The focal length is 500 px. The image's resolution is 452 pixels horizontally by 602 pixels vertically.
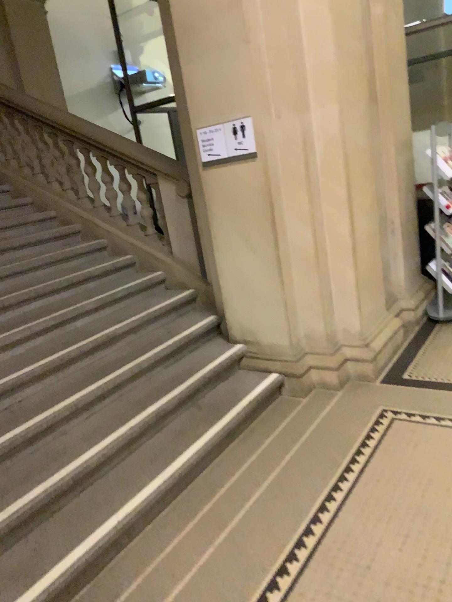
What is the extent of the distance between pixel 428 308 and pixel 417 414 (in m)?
1.68

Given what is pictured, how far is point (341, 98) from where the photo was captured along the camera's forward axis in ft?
10.5

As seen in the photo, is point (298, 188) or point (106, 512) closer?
point (106, 512)

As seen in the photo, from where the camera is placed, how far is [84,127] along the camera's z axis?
4562 millimetres

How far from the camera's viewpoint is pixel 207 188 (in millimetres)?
3412

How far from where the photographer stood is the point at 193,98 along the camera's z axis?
10.6 feet

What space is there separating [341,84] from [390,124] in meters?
1.07

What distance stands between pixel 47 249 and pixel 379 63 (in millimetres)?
3092

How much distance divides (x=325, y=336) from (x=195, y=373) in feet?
3.16

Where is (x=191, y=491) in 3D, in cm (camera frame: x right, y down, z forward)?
(-17, 100, 252)

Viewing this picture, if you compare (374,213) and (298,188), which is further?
(374,213)

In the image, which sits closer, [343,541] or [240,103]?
[343,541]

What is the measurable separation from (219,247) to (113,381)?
1154 millimetres

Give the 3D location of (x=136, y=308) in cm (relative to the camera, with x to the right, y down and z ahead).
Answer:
(-67, 10, 377)

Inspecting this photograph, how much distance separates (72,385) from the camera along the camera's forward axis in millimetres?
2941

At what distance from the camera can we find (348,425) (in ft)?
9.45

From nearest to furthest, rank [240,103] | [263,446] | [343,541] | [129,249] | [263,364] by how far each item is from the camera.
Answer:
[343,541] → [263,446] → [240,103] → [263,364] → [129,249]

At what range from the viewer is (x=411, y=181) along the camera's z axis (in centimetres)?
422

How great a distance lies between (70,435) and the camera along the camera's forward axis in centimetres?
262

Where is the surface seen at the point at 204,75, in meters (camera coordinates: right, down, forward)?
(-0.13, -1.37, 3.11)

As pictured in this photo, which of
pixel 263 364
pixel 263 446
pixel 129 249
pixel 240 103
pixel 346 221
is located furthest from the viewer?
pixel 129 249

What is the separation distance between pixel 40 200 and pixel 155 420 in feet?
9.46

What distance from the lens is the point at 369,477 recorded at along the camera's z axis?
242 centimetres
